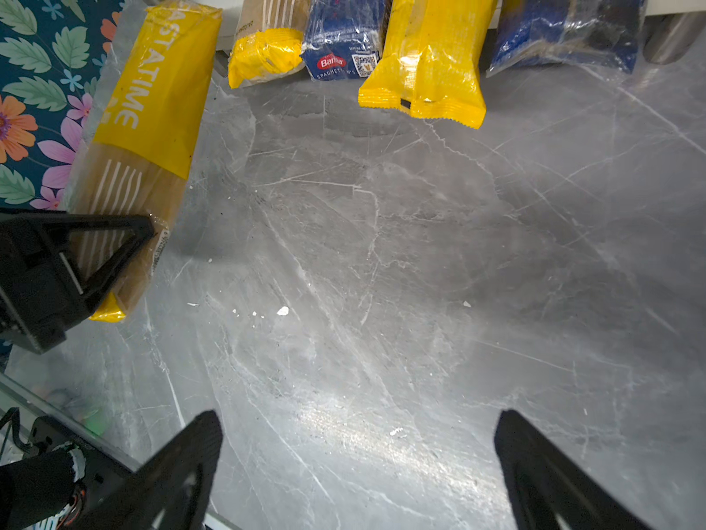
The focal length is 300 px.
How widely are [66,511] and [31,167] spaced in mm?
515

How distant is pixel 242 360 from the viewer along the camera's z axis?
12.35 inches

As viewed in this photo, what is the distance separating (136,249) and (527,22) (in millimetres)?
301

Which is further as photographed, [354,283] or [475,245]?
[354,283]

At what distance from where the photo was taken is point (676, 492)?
0.598 feet

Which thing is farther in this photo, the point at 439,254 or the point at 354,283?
the point at 354,283

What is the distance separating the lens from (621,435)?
0.196m

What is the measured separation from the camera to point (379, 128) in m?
0.298

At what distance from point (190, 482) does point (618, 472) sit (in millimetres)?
254

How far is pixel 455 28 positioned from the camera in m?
0.180

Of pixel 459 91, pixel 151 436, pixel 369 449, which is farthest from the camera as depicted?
pixel 151 436

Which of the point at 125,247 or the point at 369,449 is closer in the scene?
the point at 125,247

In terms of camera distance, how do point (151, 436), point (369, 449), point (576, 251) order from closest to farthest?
point (576, 251), point (369, 449), point (151, 436)

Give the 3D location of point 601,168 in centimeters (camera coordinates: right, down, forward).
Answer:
(19.0, -7.0, 22.3)

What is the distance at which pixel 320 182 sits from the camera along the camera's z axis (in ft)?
1.029

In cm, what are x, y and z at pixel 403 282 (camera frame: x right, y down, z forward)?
(4.6, 1.4, 26.5)

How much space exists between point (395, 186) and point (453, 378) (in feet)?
0.542

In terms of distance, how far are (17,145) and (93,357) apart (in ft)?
1.276

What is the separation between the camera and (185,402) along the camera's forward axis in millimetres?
332

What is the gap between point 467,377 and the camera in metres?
0.234

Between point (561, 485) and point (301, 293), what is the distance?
0.255 m

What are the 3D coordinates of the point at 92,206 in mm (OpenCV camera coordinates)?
(-190, -41, 217)

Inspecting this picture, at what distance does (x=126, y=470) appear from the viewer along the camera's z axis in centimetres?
34.5
